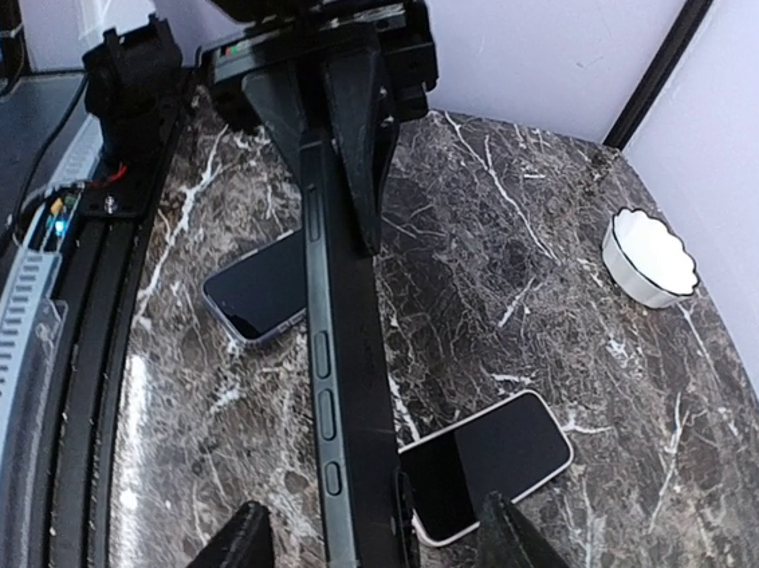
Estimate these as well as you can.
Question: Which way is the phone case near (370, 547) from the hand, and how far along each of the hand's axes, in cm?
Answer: Left: 0.1 centimetres, down: 0.3 centimetres and back: 0.5 centimetres

